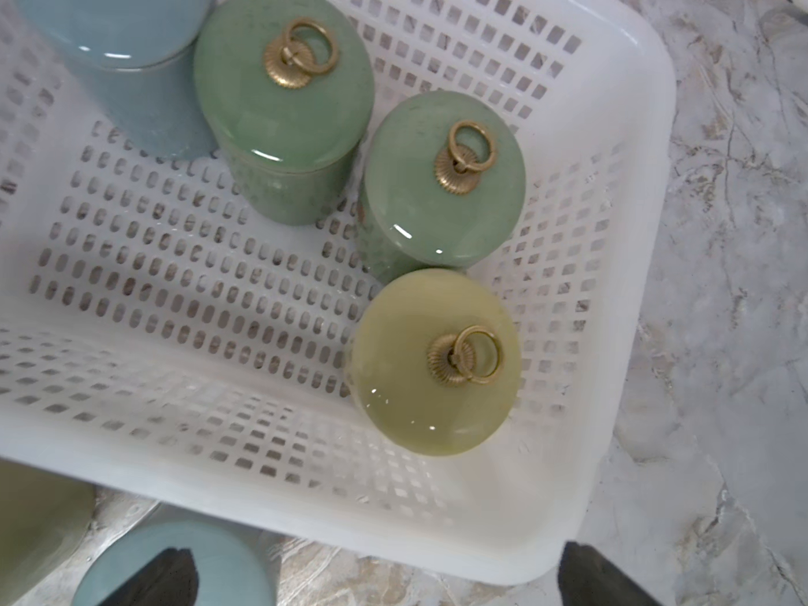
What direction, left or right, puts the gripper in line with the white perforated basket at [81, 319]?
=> left
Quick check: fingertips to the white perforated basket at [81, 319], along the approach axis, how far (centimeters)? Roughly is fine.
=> 15 cm
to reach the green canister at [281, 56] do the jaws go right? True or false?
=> false
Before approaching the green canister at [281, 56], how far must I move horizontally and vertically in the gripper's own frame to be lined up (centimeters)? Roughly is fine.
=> left by 4 cm, up by 12 cm
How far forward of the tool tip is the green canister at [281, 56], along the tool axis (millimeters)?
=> 132 mm
